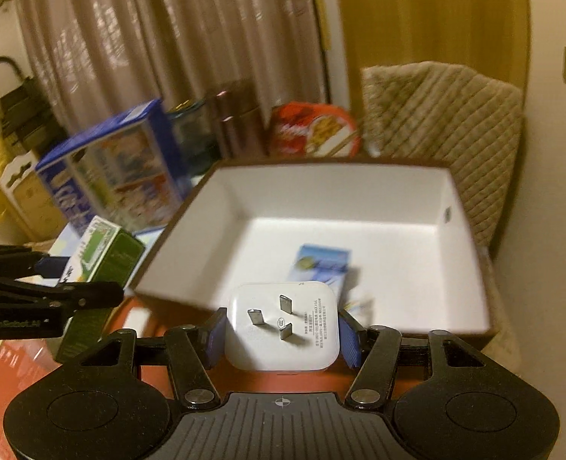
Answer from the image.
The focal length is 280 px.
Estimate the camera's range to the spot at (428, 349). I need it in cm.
around 7.6 cm

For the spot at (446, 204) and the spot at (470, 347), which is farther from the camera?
the spot at (446, 204)

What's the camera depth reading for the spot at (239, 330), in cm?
around 12.0 cm

